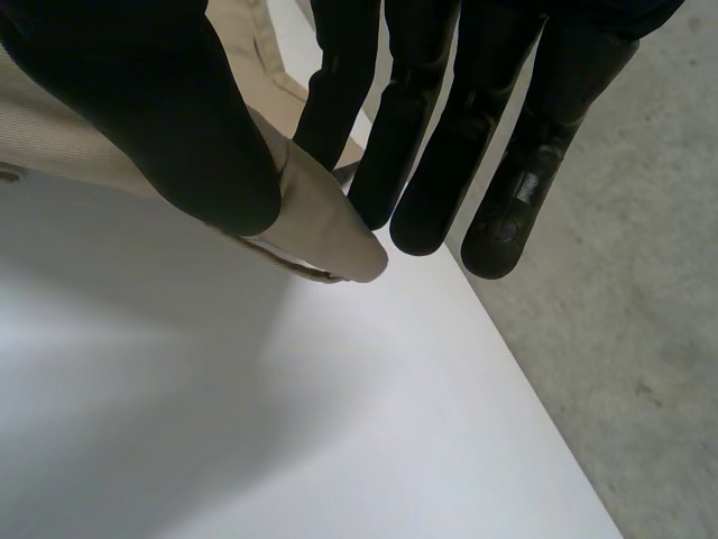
Out of the spot at column 490, row 208 and the spot at column 684, row 502, the one further from the camera is the spot at column 684, row 502.
The photo places the spot at column 544, row 248 at a depth of 54 cm.
In terms of distance to the camera, between the spot at column 264, row 427 and the spot at column 692, row 85 the larger belongs to the spot at column 692, row 85.
The spot at column 459, row 319 lies at roughly 49 cm from the camera.
Looking through the camera, the spot at column 635, row 96 is about 49 cm away.
The segment joining the spot at column 459, row 319 and the spot at column 692, row 85 has a length of 35 cm.
